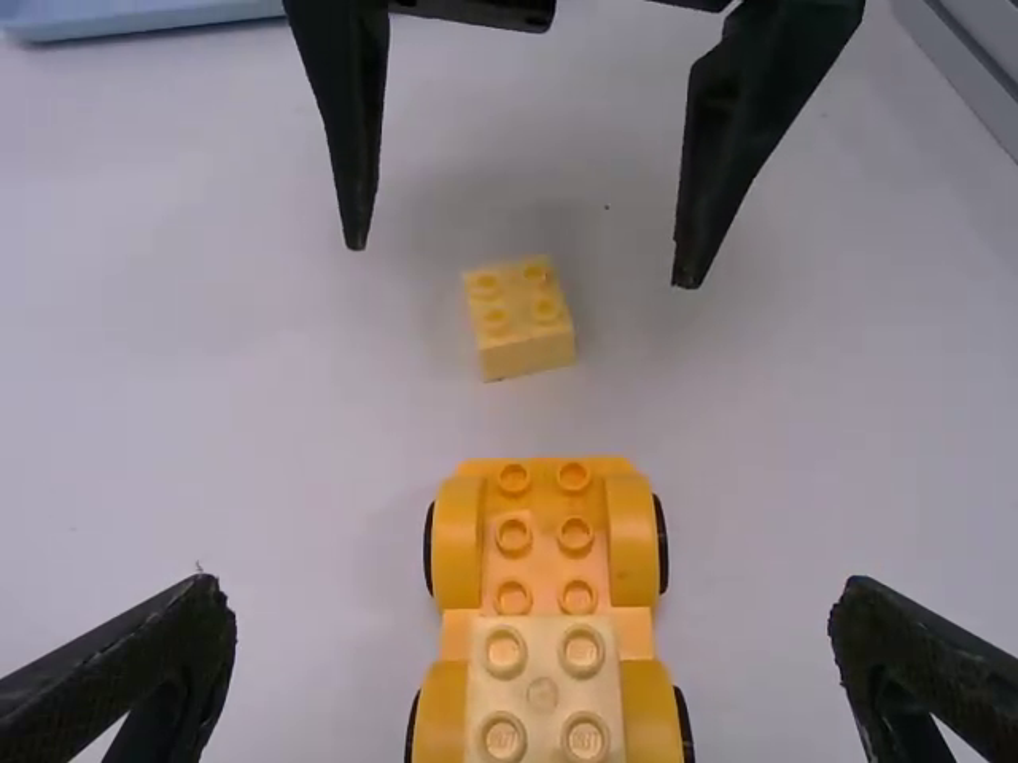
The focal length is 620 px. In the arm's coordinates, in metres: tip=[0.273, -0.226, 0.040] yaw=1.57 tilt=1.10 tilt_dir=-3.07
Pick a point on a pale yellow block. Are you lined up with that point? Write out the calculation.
Pale yellow block: pixel (543, 674)
Spot straight below the gripper: (551, 668)
Offset right in the picture ≈ -0.002 m
Offset up in the picture ≈ -0.001 m
Picture right, in the arm's axes = (cos(yaw), sin(yaw)) = (cos(1.57), sin(1.57)) = (0.001, 1.000)
Picture up, in the arm's axes = (-sin(yaw), cos(yaw)) = (-1.000, 0.001)
Move = offset right × picture right + offset up × picture up = -0.002 × (0.001, 1.000) + (-0.001) × (-1.000, 0.001) = (0.001, -0.002) m
Target = tip + move = (0.273, -0.226) + (0.001, -0.002) = (0.274, -0.228) m
Distance to move = √(0.001² + (-0.002)²) = 0.002 m
Lined up (within 0.02 m)? 0.002 < 0.02, so yes
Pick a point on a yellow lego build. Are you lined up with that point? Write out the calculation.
Yellow lego build: pixel (520, 321)
Spot straight below the gripper: (551, 668)
Offset right in the picture ≈ -0.009 m
Offset up in the picture ≈ 0.111 m
Picture right, in the arm's axes = (cos(yaw), sin(yaw)) = (cos(1.57), sin(1.57)) = (0.001, 1.000)
Picture up, in the arm's axes = (-sin(yaw), cos(yaw)) = (-1.000, 0.001)
Move = offset right × picture right + offset up × picture up = -0.009 × (0.001, 1.000) + 0.111 × (-1.000, 0.001) = (-0.111, -0.009) m
Target = tip + move = (0.273, -0.226) + (-0.111, -0.009) = (0.162, -0.235) m
Distance to move = √((-0.111)² + (-0.009)²) = 0.111 m
Lined up (within 0.02 m)? 0.111 ≥ 0.02, so no
